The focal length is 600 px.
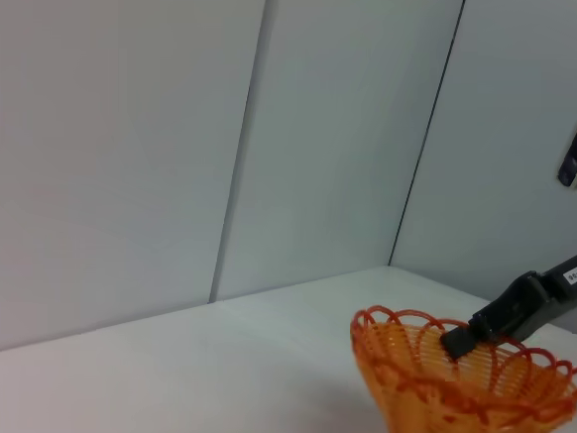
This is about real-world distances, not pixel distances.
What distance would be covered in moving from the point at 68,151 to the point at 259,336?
242 millimetres

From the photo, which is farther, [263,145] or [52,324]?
[263,145]

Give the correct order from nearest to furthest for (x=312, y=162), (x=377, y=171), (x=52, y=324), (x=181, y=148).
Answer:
(x=52, y=324)
(x=181, y=148)
(x=312, y=162)
(x=377, y=171)

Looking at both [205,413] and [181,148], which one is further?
[181,148]

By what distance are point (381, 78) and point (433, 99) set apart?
179 mm

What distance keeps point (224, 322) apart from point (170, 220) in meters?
0.116

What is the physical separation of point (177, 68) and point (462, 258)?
1.876 feet

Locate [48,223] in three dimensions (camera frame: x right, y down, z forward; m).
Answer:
(-0.174, 0.005, 0.438)

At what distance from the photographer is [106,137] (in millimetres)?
458

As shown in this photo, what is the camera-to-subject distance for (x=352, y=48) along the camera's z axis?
27.24 inches

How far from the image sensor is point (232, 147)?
0.575 meters

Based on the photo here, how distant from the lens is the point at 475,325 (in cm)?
44.5

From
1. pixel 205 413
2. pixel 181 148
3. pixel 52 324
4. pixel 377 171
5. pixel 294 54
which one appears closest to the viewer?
pixel 205 413

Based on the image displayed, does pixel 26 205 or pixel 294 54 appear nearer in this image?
pixel 26 205

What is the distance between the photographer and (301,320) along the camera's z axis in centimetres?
62.8

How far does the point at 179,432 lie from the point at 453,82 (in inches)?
27.36

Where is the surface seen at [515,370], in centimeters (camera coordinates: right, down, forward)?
(15.6, 10.6, 42.2)

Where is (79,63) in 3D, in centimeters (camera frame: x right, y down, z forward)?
(-14.5, -10.6, 42.2)

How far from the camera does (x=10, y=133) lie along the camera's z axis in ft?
1.301

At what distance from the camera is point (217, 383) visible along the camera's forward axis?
459 millimetres

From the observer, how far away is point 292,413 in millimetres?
441

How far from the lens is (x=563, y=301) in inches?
16.78

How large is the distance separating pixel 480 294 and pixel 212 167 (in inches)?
20.15
